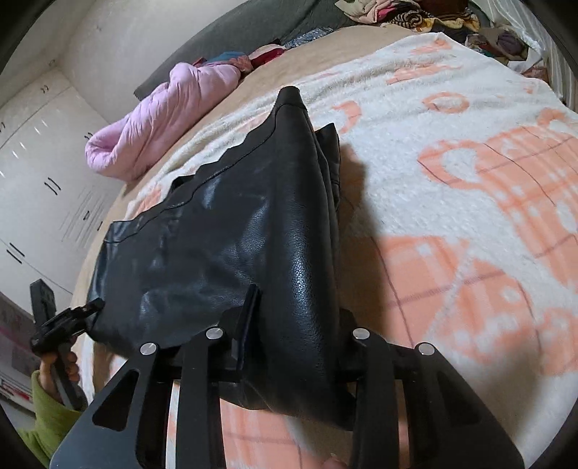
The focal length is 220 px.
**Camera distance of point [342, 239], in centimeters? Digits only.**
16.0

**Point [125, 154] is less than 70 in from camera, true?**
yes

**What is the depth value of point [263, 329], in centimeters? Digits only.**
8.9

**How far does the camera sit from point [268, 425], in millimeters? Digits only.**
111

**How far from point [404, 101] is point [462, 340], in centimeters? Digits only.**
26.4

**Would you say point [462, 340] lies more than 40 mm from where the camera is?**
yes

